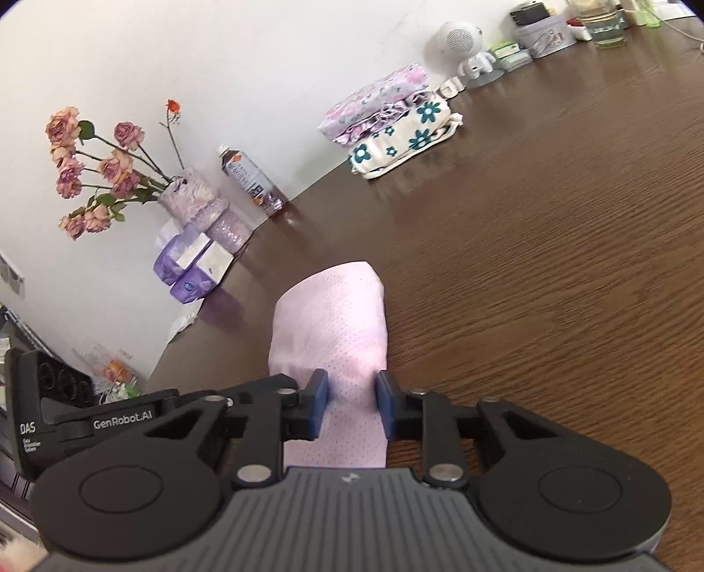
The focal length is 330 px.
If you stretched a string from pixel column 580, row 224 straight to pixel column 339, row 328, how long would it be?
15.9 cm
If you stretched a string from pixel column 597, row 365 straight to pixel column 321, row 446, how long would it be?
13.0 cm
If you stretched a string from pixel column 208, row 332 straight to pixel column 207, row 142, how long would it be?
47.2 cm
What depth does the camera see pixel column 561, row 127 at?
23.5 cm
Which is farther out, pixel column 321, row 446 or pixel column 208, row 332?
pixel column 208, row 332
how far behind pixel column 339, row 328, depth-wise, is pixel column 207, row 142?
49.5 cm
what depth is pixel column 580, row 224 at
16.3 cm
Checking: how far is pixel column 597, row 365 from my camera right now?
11.1 cm
